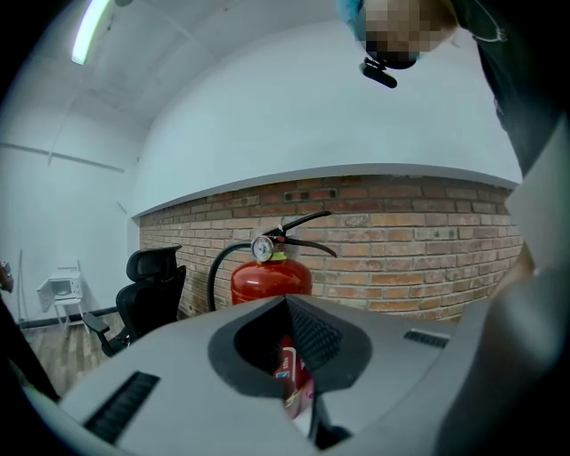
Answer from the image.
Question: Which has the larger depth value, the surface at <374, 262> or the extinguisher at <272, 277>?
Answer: the surface at <374, 262>

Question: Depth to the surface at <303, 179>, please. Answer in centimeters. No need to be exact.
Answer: about 58 centimeters

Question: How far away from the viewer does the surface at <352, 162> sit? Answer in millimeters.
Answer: about 377 millimeters

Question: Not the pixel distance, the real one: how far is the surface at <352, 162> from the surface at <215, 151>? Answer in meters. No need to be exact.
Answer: about 0.63 meters

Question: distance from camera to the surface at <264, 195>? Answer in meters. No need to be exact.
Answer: about 0.65 meters

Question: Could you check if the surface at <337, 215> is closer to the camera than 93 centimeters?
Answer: yep

